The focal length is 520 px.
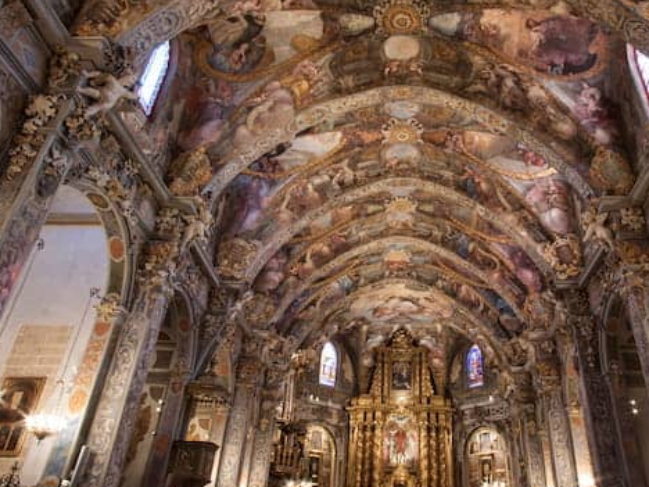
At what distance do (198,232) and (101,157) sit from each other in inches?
118

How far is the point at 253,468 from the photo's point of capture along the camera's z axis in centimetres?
2056

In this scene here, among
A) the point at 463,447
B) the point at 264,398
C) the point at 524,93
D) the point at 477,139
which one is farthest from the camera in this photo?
the point at 463,447

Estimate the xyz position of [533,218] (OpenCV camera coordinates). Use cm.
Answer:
(668, -79, 1568)

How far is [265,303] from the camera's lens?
20054 mm

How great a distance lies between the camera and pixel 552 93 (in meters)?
11.9

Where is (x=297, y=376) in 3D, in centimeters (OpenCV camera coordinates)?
(-132, 760, 3111)

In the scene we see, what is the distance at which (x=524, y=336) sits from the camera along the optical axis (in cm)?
1952

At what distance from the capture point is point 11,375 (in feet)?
44.1

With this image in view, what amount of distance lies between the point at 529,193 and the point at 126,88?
11258 mm

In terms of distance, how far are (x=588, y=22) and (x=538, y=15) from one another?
1.21 m

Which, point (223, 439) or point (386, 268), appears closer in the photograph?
point (223, 439)

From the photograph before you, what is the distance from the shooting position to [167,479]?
44.0 feet

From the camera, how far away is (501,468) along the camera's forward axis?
3055 centimetres

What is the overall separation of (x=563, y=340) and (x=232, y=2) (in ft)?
45.9

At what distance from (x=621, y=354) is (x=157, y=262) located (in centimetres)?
1302

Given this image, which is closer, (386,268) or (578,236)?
(578,236)

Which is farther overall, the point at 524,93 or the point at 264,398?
the point at 264,398

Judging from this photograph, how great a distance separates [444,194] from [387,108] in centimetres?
428

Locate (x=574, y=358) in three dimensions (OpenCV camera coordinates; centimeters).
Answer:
(731, 337, 1435)

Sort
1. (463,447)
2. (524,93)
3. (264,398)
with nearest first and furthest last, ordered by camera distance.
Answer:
(524,93) → (264,398) → (463,447)

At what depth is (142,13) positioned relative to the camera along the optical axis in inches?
381

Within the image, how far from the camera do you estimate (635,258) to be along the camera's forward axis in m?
10.2
